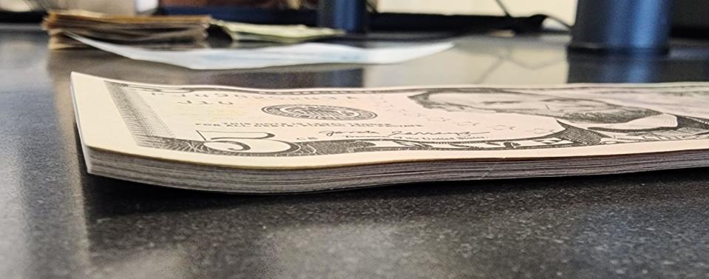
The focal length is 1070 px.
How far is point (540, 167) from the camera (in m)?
0.140
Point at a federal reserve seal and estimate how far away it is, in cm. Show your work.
Position in the image: (319, 112)
Edge pixels: (261, 109), (375, 115)
Size in pixels = √((375 − 261)² + (115 − 109)²) = 114 px
Real size ≈ 1.7 cm
Depth = focal length × real size / size in pixels = 1070 × 1.7 / 114 = 16.0 cm
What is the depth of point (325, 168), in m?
0.134
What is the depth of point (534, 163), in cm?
14.0
